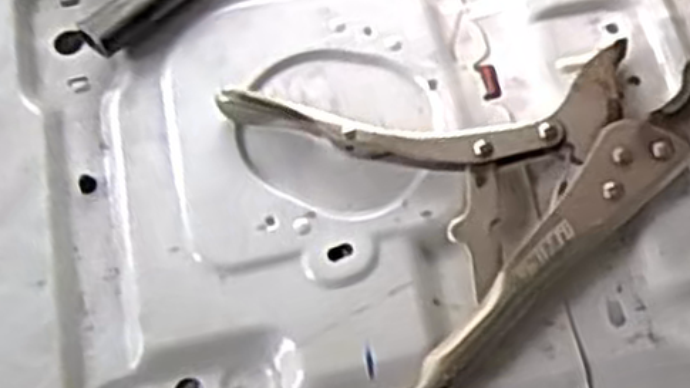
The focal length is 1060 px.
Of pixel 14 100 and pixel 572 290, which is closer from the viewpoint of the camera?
pixel 572 290

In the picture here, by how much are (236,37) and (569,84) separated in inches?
6.36

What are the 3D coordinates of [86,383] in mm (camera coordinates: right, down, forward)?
(-108, 79, 460)

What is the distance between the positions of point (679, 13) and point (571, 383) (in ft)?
0.631

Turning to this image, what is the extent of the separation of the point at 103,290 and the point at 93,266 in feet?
0.042

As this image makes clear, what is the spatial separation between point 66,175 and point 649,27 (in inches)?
11.15

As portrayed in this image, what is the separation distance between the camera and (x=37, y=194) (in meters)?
0.497

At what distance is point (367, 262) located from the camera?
460 millimetres

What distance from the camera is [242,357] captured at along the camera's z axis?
455 mm

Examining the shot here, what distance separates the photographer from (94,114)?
52.1 centimetres

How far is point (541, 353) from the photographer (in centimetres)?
44.4

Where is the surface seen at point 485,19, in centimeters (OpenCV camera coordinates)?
(6.9, -8.6, 51.9)

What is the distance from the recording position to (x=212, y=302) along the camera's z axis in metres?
0.463

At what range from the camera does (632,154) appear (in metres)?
0.459

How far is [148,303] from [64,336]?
0.128 feet

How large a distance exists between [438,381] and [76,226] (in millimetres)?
181

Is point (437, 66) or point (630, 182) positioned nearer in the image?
point (630, 182)

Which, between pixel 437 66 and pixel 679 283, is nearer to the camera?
pixel 679 283

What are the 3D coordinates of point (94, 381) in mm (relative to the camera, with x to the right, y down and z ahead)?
(-104, 79, 460)

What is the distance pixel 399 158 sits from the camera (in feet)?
1.569

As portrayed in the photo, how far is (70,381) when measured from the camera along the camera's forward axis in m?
0.458
